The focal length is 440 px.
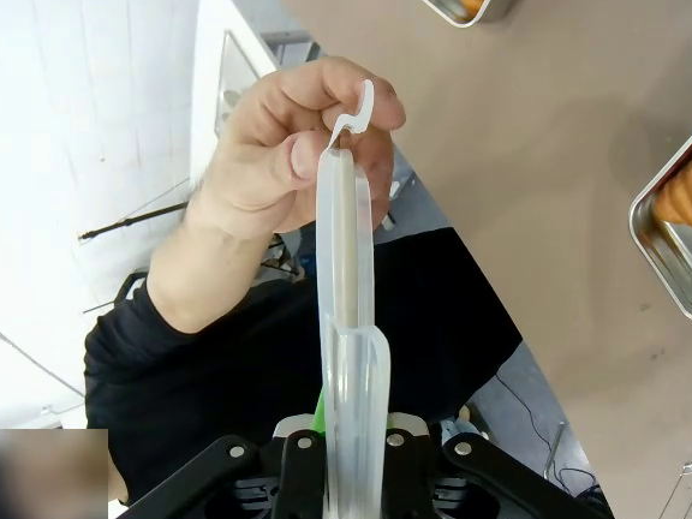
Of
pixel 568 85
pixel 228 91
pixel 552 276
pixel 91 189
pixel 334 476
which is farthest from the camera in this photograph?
pixel 91 189

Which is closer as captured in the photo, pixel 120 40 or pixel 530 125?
pixel 530 125

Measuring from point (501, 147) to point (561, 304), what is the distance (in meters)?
0.200

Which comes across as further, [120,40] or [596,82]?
[120,40]

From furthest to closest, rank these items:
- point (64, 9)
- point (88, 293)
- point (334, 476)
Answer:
1. point (88, 293)
2. point (64, 9)
3. point (334, 476)

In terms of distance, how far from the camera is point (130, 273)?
10.992ft

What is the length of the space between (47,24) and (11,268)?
5.914ft

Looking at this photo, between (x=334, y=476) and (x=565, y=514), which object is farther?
(x=334, y=476)

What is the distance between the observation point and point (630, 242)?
14.75 inches

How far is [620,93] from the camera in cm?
33.2

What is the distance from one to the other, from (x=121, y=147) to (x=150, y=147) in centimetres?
18.5

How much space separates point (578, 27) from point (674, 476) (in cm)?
51.6

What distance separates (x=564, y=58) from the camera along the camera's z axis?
36.8 centimetres

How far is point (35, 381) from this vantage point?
3788 mm

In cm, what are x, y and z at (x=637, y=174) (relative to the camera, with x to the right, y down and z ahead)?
(27.9, -8.3, 34.7)

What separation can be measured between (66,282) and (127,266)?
0.539 m

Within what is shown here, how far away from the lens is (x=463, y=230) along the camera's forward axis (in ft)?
1.911

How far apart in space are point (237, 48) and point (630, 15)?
996mm

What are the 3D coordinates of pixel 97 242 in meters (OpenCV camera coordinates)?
(-1.760, -0.133, 2.752)

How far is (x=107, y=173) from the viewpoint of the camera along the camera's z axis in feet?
7.562

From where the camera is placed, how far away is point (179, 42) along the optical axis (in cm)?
185.5

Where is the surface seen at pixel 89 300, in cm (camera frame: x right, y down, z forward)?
(-220.8, 34.6, 329.7)

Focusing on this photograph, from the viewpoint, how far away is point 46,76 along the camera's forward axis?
151.9cm
